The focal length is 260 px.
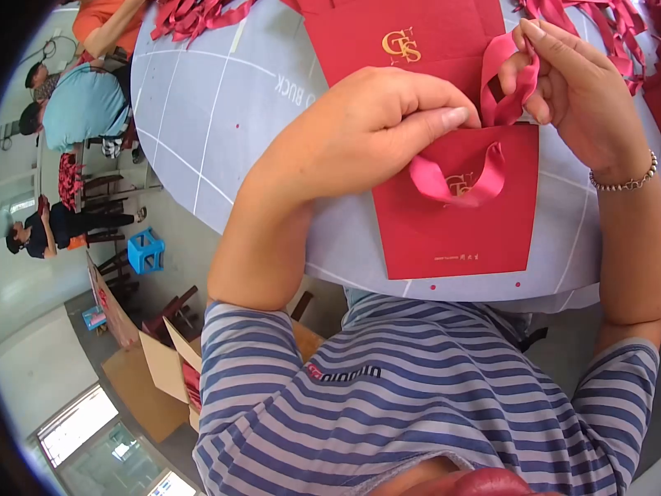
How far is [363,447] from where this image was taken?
0.141 meters

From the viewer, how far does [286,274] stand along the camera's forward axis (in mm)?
242

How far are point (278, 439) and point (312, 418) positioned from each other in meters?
0.033

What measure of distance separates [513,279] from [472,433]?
150 millimetres

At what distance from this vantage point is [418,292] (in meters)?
0.240

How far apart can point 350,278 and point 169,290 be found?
2.330 m

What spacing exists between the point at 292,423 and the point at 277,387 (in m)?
0.035

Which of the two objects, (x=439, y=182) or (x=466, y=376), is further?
(x=466, y=376)

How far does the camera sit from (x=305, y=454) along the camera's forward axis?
0.440ft

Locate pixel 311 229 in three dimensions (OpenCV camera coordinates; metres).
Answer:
(-0.020, -0.019, 0.271)

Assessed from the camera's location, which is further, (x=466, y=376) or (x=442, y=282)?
(x=442, y=282)

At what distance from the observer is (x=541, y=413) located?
11.8 centimetres

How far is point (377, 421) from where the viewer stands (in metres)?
0.163

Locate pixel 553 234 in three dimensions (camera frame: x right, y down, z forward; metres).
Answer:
(0.211, -0.013, 0.173)

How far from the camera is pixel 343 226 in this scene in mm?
254

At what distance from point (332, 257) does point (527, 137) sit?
21.6 centimetres

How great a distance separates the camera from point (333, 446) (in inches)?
5.55

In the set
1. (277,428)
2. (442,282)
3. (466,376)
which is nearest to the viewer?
(277,428)

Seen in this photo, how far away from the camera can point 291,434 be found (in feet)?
0.484

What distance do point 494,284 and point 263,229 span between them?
0.701 feet

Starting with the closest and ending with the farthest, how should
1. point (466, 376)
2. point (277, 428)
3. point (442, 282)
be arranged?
point (277, 428)
point (466, 376)
point (442, 282)

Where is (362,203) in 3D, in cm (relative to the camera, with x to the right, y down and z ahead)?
(3.0, -4.2, 23.8)
